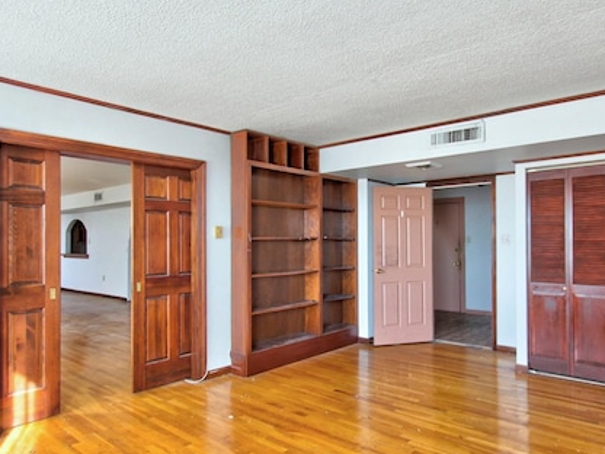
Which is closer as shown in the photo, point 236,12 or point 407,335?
point 236,12

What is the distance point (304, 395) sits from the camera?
387 centimetres

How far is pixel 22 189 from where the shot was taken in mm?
3446

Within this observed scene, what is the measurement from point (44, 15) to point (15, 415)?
106 inches

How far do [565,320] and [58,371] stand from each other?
449cm

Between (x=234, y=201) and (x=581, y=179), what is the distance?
3370 millimetres

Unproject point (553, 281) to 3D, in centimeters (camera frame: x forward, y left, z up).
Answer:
(427, -248, -54)

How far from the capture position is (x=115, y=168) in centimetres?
749

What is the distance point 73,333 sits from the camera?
6.77 meters

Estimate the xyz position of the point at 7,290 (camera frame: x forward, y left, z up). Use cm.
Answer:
(334, 208, -46)

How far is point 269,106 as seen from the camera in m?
3.90

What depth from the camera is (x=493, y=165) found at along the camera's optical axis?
475 centimetres

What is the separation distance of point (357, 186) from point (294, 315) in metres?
1.90

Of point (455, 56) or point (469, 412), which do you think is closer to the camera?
point (455, 56)

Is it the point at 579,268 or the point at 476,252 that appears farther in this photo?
the point at 476,252

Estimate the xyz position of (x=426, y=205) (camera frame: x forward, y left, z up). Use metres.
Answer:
(5.94, -1.67, 0.28)

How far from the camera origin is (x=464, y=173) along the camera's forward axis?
5.48 meters

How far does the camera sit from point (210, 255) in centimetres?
451

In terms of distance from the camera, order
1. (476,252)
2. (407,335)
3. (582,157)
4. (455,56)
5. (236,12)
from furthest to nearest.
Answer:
(476,252)
(407,335)
(582,157)
(455,56)
(236,12)

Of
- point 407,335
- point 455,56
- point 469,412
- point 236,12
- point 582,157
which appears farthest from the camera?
point 407,335

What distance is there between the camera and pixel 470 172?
534 cm

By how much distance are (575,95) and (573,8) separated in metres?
1.45

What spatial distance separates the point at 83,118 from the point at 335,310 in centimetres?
370
